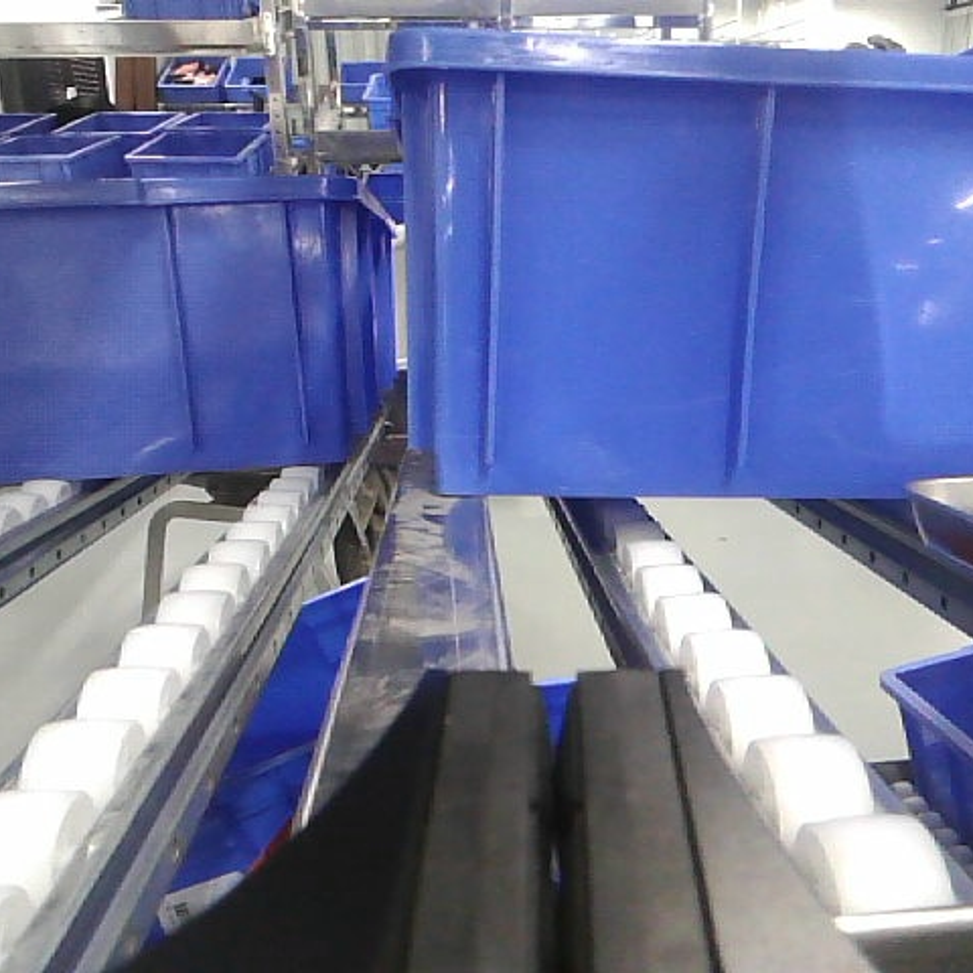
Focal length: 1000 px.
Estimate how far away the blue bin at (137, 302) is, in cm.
57.9
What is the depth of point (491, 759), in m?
0.088
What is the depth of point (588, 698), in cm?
9.7
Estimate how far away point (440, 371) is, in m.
0.390
